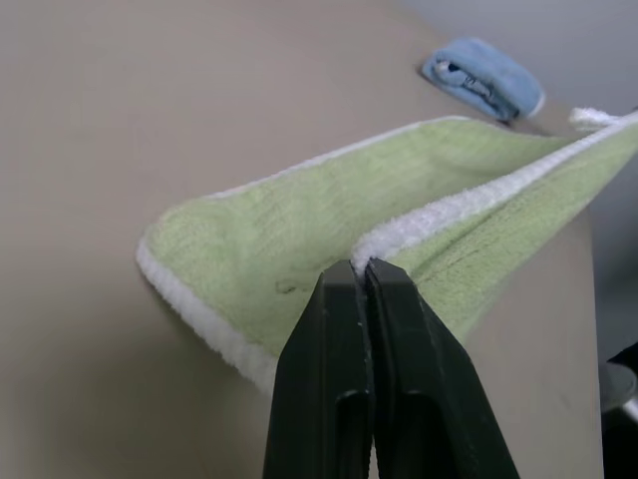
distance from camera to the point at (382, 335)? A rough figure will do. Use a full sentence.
Relative to the camera, the point at (382, 335) sits at a depth of 7 cm.
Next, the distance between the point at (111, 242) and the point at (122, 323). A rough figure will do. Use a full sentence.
The distance of the point at (111, 242) from the point at (122, 323) is about 4 cm.
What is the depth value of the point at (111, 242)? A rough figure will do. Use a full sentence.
The distance from the camera to the point at (111, 242) comes out to 18 cm.
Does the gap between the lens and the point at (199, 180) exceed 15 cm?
Yes.
